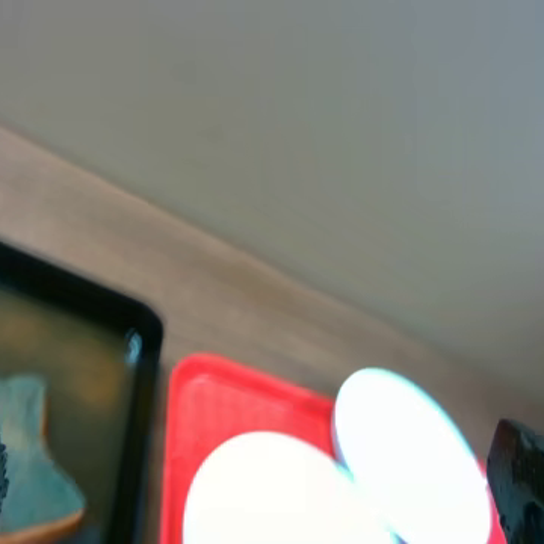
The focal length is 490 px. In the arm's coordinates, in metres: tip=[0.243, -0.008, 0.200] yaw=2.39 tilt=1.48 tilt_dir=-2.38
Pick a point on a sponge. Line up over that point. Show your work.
Sponge: pixel (41, 514)
Where the gripper would land: below the image
Error right in the image: about -0.007 m
Error up in the image: about 0.081 m
Image right, in the arm's axes = (cos(yaw), sin(yaw)) = (cos(2.39), sin(2.39)) = (-0.731, 0.683)
Image up, in the arm's axes = (-sin(yaw), cos(yaw)) = (-0.683, -0.731)
Move = error right * image right + error up * image up = -0.007 * (-0.731, 0.683) + 0.081 * (-0.683, -0.731) = (-0.050, -0.064) m
Target = tip + move = (0.243, -0.008) + (-0.050, -0.064) = (0.193, -0.072) m
Distance to move = sqrt((-0.050)^2 + (-0.064)^2) = 0.081 m
Already lined up (within 0.02 m)? 0.081 >= 0.02, so no
